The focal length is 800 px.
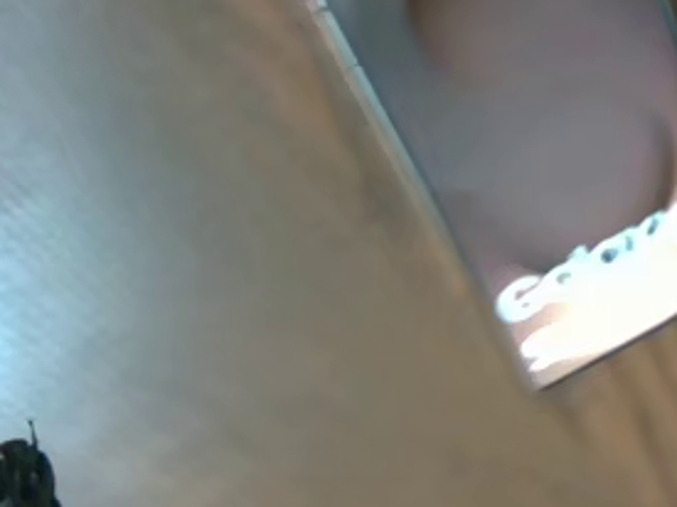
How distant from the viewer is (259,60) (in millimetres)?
193

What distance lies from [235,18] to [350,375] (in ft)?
0.336

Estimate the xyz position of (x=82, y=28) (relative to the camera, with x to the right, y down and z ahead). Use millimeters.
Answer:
(-56, -50, 187)

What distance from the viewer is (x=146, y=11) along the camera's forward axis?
0.612 ft

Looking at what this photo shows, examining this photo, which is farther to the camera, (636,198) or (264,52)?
(636,198)

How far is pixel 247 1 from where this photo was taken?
0.616 ft

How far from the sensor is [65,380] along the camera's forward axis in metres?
0.222

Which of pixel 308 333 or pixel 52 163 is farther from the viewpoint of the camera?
pixel 308 333

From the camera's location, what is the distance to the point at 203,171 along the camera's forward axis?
0.203 metres

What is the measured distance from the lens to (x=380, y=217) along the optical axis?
8.39 inches

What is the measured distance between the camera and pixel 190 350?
8.75 inches

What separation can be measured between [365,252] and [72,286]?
0.241 feet

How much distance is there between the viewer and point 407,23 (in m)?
0.193

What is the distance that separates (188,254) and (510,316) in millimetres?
91

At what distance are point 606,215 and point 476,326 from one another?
49 mm

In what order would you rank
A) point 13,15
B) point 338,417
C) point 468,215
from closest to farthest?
point 13,15 < point 468,215 < point 338,417

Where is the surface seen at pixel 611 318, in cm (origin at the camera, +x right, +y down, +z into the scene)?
(8.2, 2.0, 23.2)

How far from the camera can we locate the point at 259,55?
7.60 inches

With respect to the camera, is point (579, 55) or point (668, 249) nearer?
point (579, 55)

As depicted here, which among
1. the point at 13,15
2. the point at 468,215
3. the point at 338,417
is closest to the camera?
the point at 13,15

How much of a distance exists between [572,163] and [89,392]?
0.468 feet

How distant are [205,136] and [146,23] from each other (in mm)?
29

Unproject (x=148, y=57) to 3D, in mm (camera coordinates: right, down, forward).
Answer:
(-43, -45, 191)
